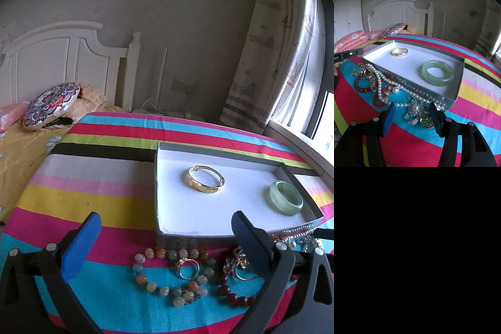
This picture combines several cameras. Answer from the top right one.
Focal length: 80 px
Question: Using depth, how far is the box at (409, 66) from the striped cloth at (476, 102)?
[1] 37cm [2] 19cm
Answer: [2]

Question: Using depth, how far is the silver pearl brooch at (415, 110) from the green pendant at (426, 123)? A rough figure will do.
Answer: 3cm.

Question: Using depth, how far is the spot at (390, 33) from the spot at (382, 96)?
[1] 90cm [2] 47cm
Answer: [1]

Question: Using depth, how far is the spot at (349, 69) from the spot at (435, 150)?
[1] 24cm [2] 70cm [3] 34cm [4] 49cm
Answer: [3]

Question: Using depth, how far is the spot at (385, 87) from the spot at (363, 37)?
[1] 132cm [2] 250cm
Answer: [1]

